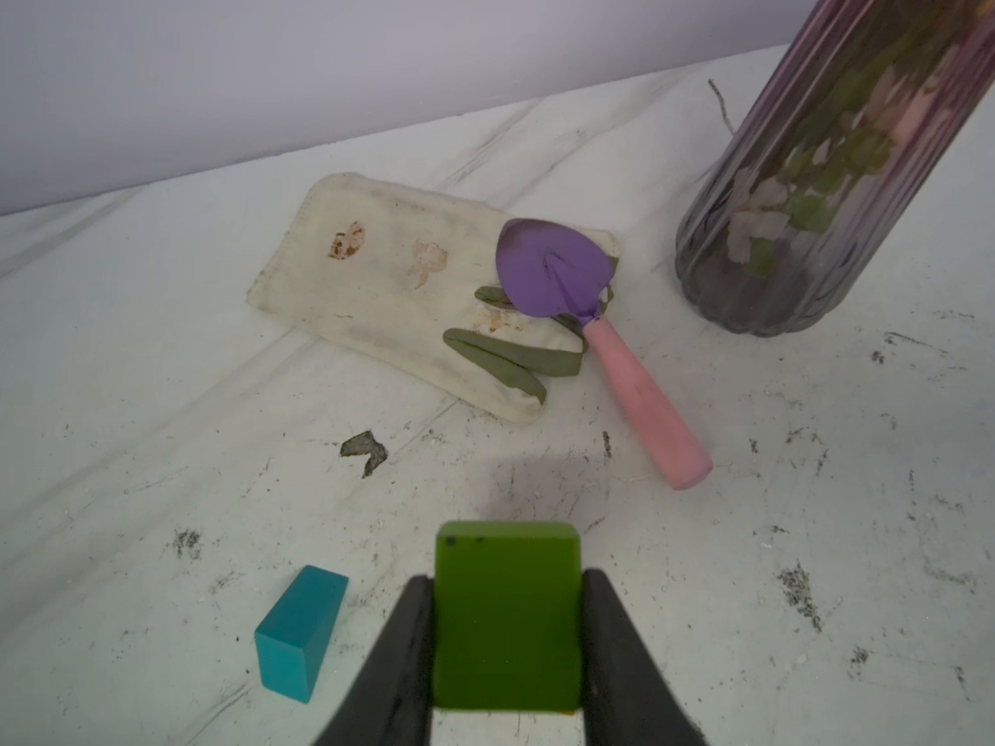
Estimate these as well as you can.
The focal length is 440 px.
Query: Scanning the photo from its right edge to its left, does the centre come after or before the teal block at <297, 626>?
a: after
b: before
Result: b
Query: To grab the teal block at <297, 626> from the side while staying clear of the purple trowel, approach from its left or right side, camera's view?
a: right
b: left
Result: b
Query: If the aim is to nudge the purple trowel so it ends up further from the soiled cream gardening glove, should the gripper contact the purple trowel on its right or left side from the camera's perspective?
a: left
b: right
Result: a
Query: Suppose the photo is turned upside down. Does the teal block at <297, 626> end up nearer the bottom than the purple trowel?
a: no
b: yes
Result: a
